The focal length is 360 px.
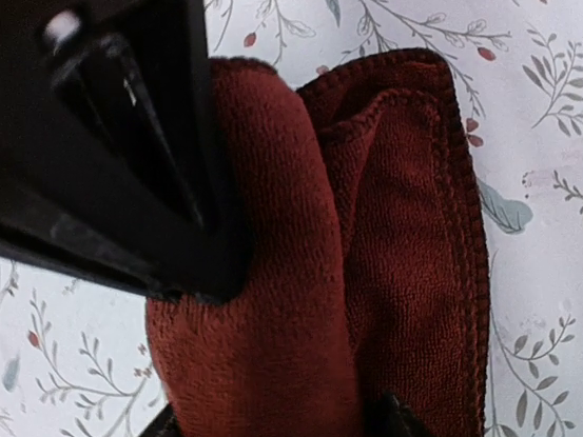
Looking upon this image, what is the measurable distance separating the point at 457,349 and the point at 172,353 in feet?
0.264

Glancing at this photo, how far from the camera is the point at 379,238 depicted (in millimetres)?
103

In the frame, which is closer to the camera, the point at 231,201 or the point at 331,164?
the point at 231,201

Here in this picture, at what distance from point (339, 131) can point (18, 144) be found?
0.282ft

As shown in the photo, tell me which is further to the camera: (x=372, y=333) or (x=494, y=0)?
(x=494, y=0)

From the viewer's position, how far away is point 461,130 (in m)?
0.102

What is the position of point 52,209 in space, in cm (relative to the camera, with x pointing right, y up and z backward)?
(-2.8, 0.1, -3.5)

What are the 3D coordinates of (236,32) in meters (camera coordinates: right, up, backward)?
(-0.024, 0.083, -0.144)

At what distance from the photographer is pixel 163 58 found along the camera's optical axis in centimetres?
6.0

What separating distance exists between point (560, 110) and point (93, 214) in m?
0.152

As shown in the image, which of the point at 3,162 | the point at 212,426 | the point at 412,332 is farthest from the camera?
the point at 412,332

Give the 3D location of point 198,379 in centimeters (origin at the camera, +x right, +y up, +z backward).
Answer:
(-2.0, -3.5, -7.1)

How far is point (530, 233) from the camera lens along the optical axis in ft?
0.345

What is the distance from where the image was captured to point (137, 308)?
0.130m

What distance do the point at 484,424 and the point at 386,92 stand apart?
0.378 feet

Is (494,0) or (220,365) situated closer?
(220,365)

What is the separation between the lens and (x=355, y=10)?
0.440 feet

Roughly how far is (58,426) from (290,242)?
16.0 centimetres

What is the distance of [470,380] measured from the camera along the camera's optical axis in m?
0.094

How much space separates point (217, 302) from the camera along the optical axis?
0.071 metres

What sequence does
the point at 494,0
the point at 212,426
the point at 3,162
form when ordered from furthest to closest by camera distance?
the point at 494,0, the point at 212,426, the point at 3,162

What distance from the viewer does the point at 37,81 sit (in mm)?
29

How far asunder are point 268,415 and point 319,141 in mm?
74
